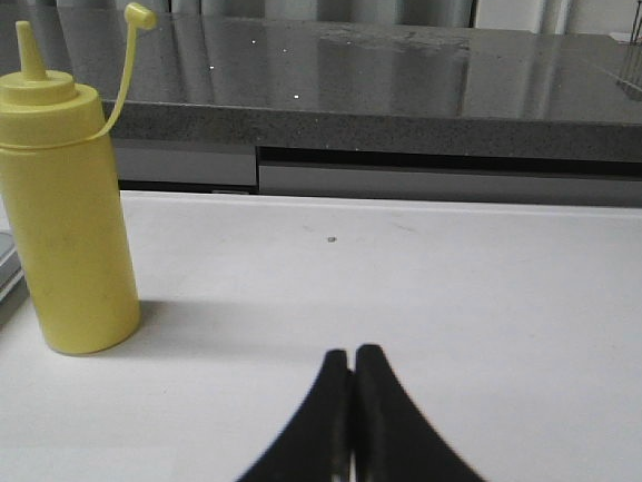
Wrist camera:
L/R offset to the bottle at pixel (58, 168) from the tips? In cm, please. 16.1 centimeters to the left.
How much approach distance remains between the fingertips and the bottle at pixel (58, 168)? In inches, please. 7.5 inches.
